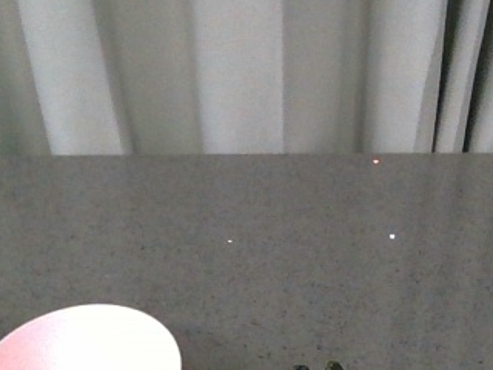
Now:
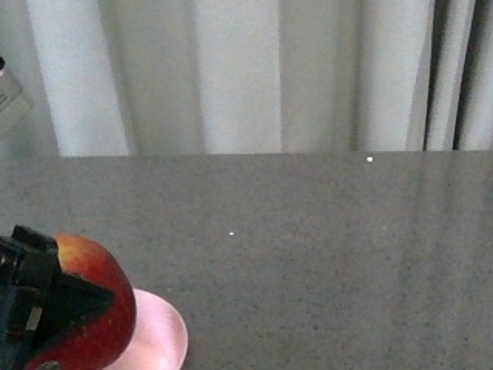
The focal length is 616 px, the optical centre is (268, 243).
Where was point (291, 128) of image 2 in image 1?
[294, 127]
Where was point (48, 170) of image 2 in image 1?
[38, 169]
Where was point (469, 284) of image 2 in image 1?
[482, 300]
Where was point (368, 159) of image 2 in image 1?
[375, 161]
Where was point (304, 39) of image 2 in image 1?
[308, 34]
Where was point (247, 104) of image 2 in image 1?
[248, 102]
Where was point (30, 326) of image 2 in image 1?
moved
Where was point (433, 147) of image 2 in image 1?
[443, 148]
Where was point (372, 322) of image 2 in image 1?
[379, 342]
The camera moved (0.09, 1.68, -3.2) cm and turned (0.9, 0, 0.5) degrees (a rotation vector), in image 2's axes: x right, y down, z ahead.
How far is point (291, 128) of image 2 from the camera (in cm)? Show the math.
In image 1: (294, 127)
Lens distortion: small
With the camera's turn undone = (294, 127) rotated by (-0.9, 0, -0.5) degrees = (293, 137)
Shift in y = 137 - 128 = 9 px, too small to triangulate
Depth ≈ 72.3 cm
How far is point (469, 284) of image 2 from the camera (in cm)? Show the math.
In image 1: (482, 300)
Lens distortion: small
With the camera's turn undone = (482, 300) rotated by (-0.9, 0, -0.5) degrees = (483, 308)
Shift in y = 308 - 284 = 24 px
Pixels from centre = 308 - 243 = 65 px
Depth = (focal length * move down - pixels from centre * move ahead) / shift = (616 * 1.68 - 65 * (-3.2)) / 24 = (1034.88 - (-208)) / 24 = 1242.88 / 24 = 51.8 cm
